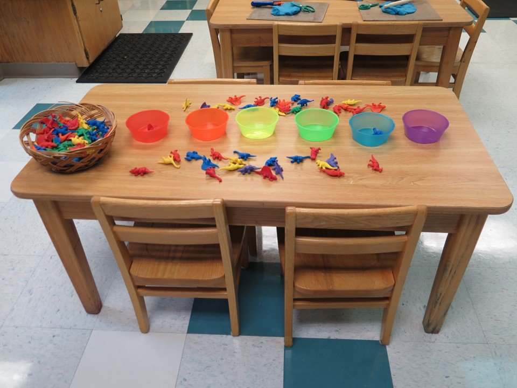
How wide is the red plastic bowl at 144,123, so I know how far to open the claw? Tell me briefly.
Best guess: 13 cm.

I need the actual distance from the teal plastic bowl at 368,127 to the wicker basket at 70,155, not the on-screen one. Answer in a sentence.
I'd say 87 cm.

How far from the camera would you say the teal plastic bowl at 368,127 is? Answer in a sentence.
That's 182 cm.

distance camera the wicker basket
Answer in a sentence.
The depth is 158 cm.

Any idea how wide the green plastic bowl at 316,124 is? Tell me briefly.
The green plastic bowl at 316,124: about 13 cm.

